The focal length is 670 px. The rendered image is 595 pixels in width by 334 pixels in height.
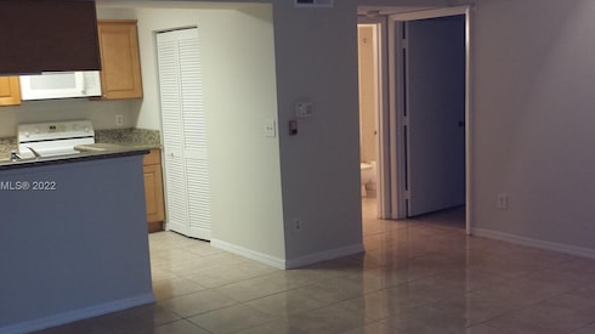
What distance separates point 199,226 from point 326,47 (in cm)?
216

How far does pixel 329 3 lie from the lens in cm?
527

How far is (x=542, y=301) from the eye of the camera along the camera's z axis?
4.32 meters

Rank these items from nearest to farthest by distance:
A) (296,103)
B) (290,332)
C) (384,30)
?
(290,332) → (296,103) → (384,30)

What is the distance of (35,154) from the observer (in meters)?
5.53

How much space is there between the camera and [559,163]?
5.42 metres

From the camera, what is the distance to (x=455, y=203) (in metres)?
7.42

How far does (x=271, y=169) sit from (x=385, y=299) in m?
1.39

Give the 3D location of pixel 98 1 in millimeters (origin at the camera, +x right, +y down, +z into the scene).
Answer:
(-1280, -1064, 4365)

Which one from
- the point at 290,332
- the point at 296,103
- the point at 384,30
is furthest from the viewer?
the point at 384,30

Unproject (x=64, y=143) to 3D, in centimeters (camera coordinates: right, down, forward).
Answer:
(-226, -22, 652)

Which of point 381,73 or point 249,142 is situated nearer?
point 249,142

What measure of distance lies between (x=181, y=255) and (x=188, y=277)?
27.2 inches

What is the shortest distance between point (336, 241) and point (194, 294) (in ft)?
4.42

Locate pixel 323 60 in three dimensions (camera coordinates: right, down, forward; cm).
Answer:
(20, -84, 531)

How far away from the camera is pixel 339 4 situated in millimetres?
5342

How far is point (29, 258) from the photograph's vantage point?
412cm

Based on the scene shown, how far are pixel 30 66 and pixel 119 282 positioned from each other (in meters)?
1.51

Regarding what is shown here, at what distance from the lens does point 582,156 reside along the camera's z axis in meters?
5.25

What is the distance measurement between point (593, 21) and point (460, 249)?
2.05 metres

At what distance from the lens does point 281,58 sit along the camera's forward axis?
16.6 ft

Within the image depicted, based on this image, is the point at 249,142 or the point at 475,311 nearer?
the point at 475,311
